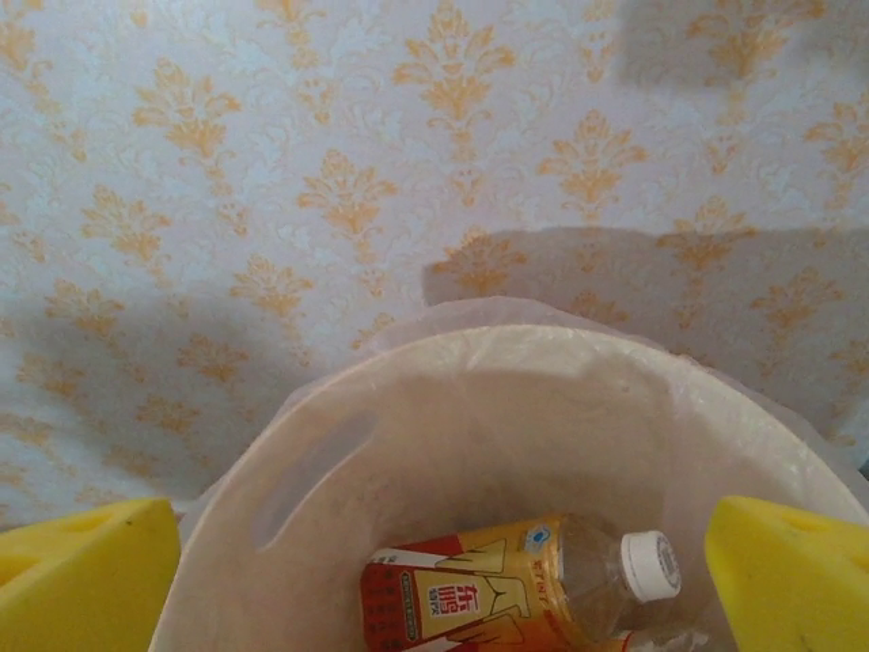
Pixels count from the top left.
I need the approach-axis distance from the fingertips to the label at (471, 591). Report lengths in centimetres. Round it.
around 12 centimetres
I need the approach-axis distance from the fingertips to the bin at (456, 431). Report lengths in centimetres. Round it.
around 19 centimetres
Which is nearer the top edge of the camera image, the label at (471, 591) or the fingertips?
the fingertips
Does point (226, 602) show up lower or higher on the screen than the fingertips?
lower
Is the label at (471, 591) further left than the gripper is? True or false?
false
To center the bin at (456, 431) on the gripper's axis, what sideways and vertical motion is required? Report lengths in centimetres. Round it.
right: 1 centimetre / down: 13 centimetres
